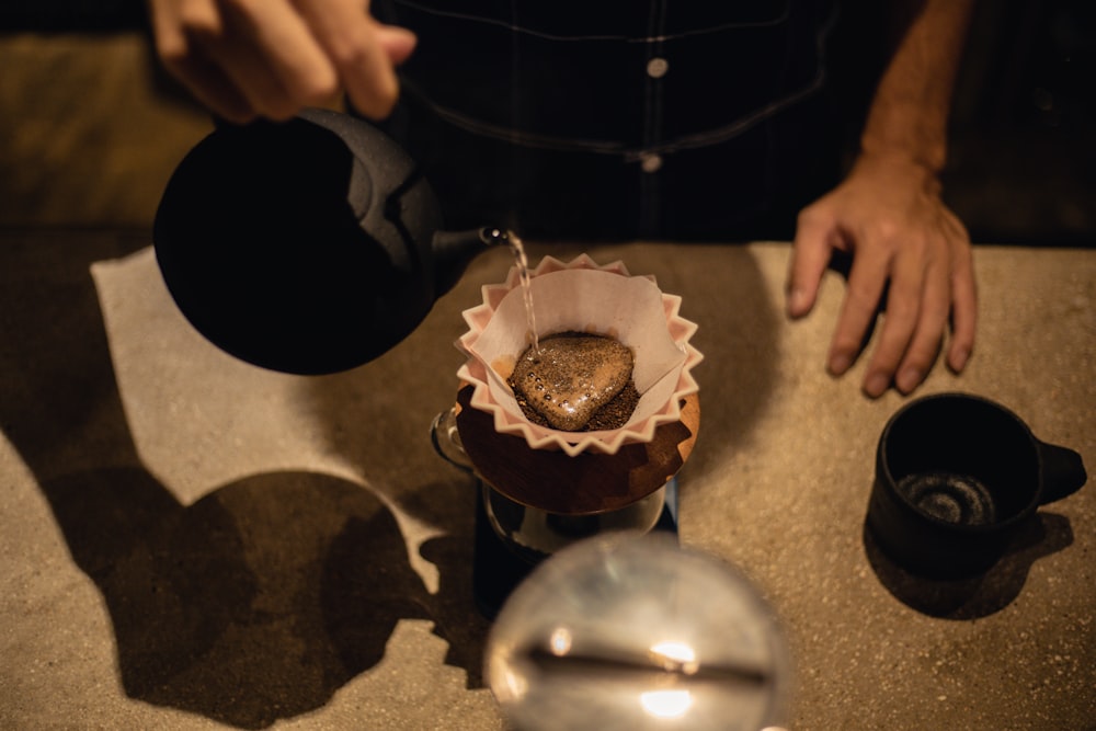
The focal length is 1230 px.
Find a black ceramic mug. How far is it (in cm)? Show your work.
Location: (961, 483)
Endpoints: (867, 525), (1073, 450)
Apparent size = √((1073 - 867)² + (525 - 450)²) = 219 px
Physical size ≈ 13.2 cm
Depth = focal length · physical size / apparent size = 1230 · 13.2 / 219 = 74.1 cm
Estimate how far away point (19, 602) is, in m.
0.77
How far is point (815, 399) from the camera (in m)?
0.85
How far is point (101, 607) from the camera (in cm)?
76.8
